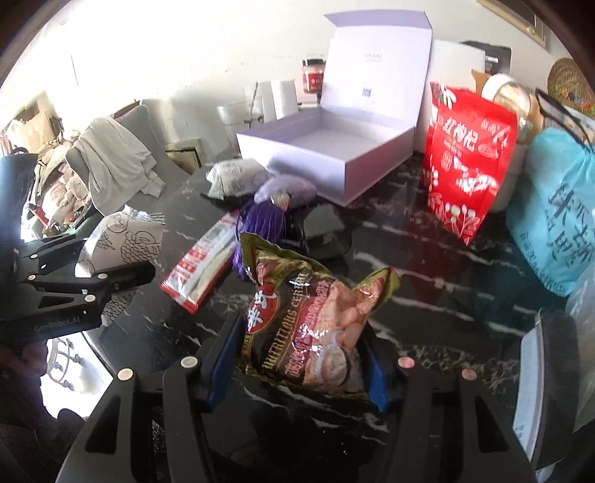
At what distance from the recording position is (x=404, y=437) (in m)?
0.041

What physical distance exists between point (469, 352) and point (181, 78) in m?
1.148

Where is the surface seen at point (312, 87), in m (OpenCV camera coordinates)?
(0.046, -0.469, 0.506)

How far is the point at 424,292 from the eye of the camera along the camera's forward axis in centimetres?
18.1

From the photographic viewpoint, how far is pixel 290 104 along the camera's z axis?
16.78 inches

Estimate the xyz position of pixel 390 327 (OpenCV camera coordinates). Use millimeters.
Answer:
(75, 57, 166)

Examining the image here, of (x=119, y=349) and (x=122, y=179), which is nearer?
(x=119, y=349)

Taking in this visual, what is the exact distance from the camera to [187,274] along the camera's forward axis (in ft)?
0.707

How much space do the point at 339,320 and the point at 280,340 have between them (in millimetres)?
28

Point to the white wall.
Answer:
(156,48)

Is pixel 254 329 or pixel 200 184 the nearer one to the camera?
pixel 254 329

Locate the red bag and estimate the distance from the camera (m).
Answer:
(465,160), 0.175 m

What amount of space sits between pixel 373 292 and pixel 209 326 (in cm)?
14.8

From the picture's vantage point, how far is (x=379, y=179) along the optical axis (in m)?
0.304

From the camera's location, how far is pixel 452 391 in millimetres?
57

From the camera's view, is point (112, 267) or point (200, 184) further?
point (200, 184)

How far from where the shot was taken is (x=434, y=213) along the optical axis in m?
0.244

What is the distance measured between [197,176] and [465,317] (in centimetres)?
45.6

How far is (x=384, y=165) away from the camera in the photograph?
0.296 m
